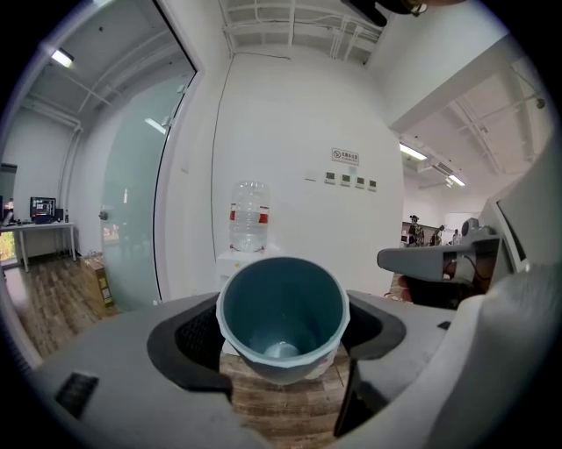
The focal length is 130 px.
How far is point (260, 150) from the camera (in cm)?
96.4
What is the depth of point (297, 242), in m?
1.02
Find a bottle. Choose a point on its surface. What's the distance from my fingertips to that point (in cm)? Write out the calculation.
Where the fingertips would meet: at (291, 285), depth ~ 11.0 cm
Bottle: at (250, 195), depth ~ 75.8 cm
Ahead = object depth - fingertip depth = 75.8 - 11.0 = 64.8 cm
Right of the fingertips ~ -19.3 cm
Down from the fingertips ~ -22.4 cm
Straight-line distance = sqrt(ahead**2 + right**2 + down**2) = sqrt(64.8**2 + (-19.3)**2 + (-22.4)**2) = 71.2 cm
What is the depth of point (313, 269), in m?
0.10
